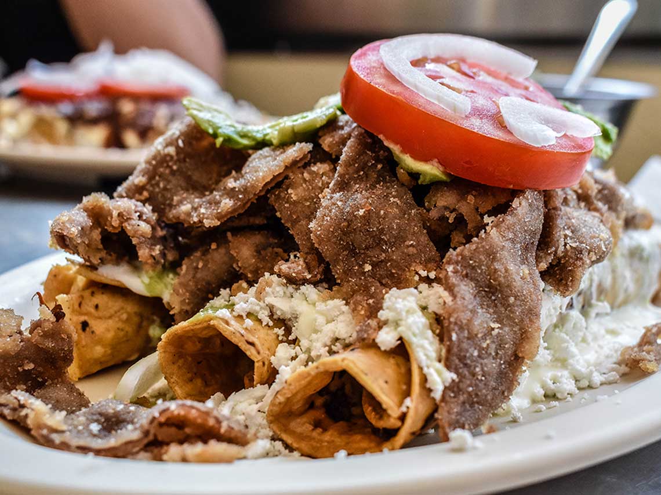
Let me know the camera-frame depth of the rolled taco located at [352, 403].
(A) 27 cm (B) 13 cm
(A)
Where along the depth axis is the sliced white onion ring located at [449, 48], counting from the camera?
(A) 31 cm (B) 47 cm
(A)
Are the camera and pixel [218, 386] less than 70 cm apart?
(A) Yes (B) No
(A)
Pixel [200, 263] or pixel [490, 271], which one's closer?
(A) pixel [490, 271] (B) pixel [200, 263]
(A)
